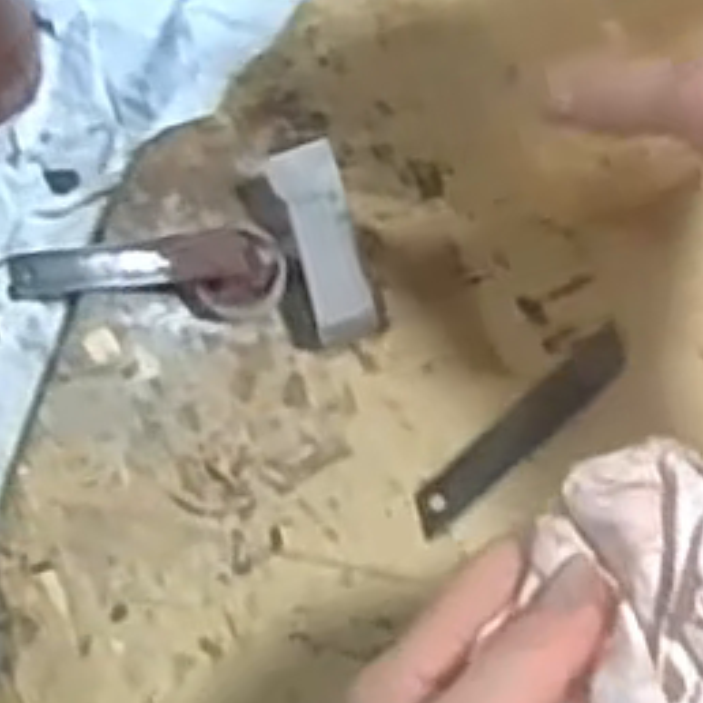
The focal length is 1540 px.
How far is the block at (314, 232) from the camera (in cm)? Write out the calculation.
Endpoints: (291, 147), (348, 347)
Real span ≈ 7.4 cm
Span in the image = √((348 - 291)² + (347 - 147)²) = 208 px
Distance = focal length × real span / span in the image = 1540 × 7.4 / 208 = 54.8 cm
